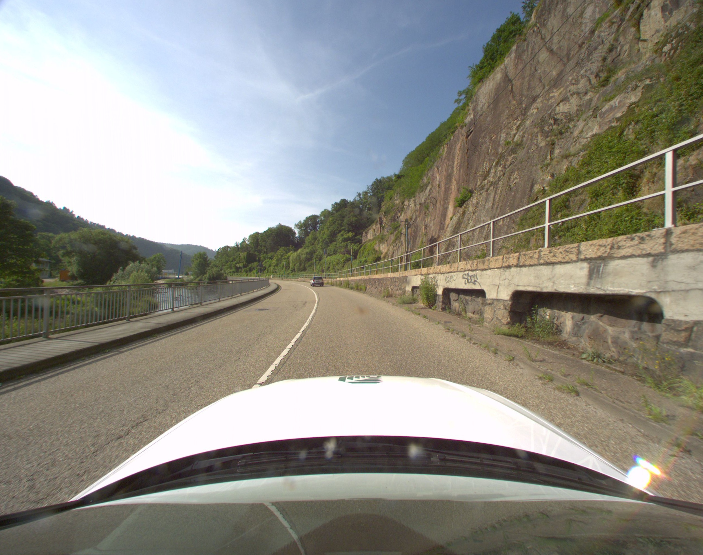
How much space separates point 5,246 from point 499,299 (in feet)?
172

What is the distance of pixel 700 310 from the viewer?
2918 mm

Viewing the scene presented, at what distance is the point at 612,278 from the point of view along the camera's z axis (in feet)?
12.9

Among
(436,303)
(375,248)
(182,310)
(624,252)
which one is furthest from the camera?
(375,248)

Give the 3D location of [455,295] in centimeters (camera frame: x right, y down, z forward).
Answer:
(367, 73, 972)

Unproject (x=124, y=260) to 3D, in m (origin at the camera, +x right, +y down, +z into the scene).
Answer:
(-62.57, -4.18, 70.82)

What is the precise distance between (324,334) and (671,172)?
6.89 metres

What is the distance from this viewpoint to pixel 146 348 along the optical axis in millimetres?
6309

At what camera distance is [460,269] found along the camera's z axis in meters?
8.82

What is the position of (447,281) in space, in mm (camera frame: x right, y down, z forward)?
(3395, 204, 9825)

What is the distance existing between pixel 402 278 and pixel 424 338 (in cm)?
987

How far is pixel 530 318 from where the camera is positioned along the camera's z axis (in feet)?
19.7

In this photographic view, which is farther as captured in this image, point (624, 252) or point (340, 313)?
point (340, 313)

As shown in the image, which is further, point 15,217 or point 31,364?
point 15,217

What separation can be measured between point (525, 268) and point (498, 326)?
1.55 meters

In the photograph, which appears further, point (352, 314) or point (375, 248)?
point (375, 248)

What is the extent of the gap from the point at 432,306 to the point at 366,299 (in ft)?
24.4

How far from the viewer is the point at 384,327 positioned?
307 inches

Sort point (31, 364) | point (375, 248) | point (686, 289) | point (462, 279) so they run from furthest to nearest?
point (375, 248), point (462, 279), point (31, 364), point (686, 289)

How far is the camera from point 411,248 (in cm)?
3997

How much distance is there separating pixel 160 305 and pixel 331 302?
28.5 feet

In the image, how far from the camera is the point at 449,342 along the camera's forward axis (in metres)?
5.95

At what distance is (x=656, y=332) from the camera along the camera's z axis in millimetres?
3290
